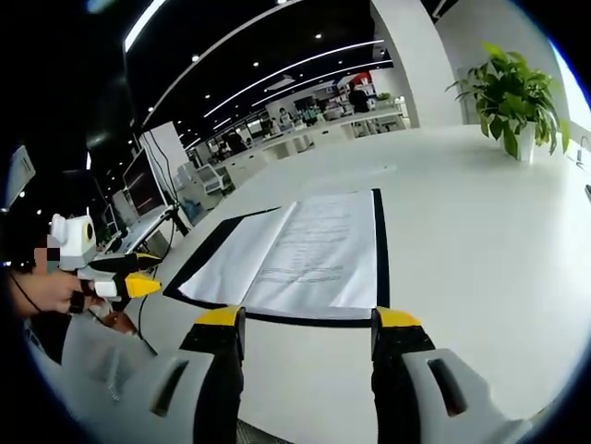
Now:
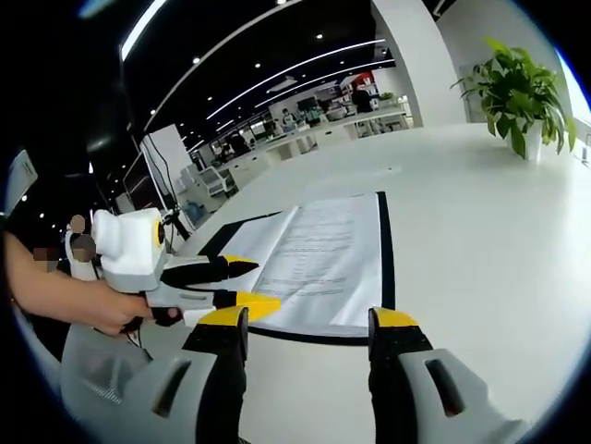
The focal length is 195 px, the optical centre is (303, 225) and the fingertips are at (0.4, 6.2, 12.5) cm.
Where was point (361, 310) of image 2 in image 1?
[358, 294]
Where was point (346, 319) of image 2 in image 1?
[344, 302]
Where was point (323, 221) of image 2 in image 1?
[321, 215]
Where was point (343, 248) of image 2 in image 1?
[340, 239]
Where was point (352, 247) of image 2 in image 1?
[348, 238]
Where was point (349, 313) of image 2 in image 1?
[347, 296]
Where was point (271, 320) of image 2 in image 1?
[272, 306]
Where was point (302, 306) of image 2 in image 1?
[302, 292]
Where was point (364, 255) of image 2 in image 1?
[360, 246]
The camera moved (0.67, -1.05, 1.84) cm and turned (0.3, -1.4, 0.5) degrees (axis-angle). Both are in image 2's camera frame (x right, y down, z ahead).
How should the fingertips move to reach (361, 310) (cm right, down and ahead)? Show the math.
In image 1: (358, 294)
Lens distortion: too large to triangulate
Depth ≈ 18.0 cm
Right of the camera ≈ 5.9 cm
Down from the camera ≈ 8.6 cm
Offset = (right, down, depth) − fingertips = (5.9, 8.6, 18.0) − (0.4, 6.2, 12.5) = (5.5, 2.4, 5.5) cm
Between the fingers? no
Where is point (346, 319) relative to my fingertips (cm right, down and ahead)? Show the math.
In image 1: (344, 302)
Lens distortion: too large to triangulate
Depth ≈ 17.7 cm
Right of the camera ≈ 4.3 cm
Down from the camera ≈ 9.4 cm
Offset = (right, down, depth) − fingertips = (4.3, 9.4, 17.7) − (0.4, 6.2, 12.5) = (3.9, 3.2, 5.2) cm
Between the fingers? no
